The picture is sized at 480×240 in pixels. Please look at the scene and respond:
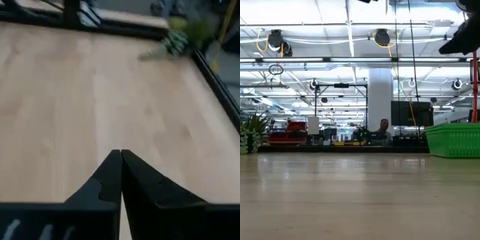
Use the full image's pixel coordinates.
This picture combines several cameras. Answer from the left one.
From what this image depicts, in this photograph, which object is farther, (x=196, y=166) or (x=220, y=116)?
(x=220, y=116)

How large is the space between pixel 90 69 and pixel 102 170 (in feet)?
1.47

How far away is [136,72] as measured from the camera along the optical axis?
535mm

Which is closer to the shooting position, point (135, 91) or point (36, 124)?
point (36, 124)

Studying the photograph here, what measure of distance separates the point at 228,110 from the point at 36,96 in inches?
16.19

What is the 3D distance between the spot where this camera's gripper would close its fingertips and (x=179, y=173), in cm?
27.4

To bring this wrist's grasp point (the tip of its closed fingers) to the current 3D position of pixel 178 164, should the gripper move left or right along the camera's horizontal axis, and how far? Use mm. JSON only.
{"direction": "right", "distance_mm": 96}

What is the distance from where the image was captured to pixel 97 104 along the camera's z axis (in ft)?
1.40

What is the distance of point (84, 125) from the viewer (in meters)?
0.38

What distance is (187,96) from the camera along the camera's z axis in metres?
0.51

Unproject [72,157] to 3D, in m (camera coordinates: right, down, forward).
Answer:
(-0.075, 0.059, 0.330)

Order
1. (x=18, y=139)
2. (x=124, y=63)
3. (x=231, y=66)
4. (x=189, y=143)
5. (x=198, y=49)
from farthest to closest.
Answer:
1. (x=231, y=66)
2. (x=198, y=49)
3. (x=124, y=63)
4. (x=189, y=143)
5. (x=18, y=139)

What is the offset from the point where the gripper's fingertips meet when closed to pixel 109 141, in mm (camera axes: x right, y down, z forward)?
(-18, 17, 261)

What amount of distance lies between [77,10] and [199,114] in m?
0.43

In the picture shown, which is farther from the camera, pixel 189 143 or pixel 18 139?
pixel 189 143

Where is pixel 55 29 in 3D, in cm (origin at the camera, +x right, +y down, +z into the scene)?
(-18.4, -25.7, 59.6)

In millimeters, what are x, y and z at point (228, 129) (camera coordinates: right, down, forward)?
(220, 20, 461)

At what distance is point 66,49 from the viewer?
53.9cm

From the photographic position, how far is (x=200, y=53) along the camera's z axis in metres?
0.63

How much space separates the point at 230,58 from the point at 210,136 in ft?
8.47

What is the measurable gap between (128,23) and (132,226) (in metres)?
0.69

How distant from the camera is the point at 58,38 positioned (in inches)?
22.32

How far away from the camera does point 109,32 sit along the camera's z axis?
639 millimetres

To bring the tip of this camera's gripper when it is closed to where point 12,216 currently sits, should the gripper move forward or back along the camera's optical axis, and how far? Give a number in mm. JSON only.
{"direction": "back", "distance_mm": 77}

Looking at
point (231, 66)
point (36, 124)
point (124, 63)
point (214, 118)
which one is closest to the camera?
point (36, 124)

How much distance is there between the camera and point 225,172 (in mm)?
382

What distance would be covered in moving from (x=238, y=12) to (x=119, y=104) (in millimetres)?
3335
